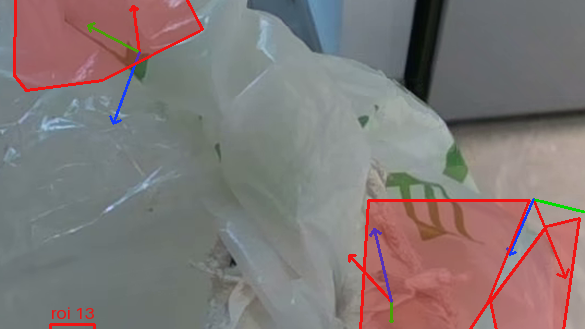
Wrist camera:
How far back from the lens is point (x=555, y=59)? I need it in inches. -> 38.6 inches
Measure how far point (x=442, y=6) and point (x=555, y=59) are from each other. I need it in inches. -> 7.8 inches
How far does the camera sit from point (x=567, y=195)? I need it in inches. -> 38.4 inches
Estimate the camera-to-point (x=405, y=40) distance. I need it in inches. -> 38.5 inches
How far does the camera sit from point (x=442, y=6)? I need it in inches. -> 35.2 inches
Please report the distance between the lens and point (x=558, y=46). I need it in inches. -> 37.9 inches
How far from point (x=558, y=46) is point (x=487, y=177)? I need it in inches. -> 7.7 inches
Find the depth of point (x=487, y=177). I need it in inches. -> 39.4 inches
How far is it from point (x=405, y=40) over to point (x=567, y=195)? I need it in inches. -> 12.0 inches
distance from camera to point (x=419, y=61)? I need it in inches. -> 38.1 inches
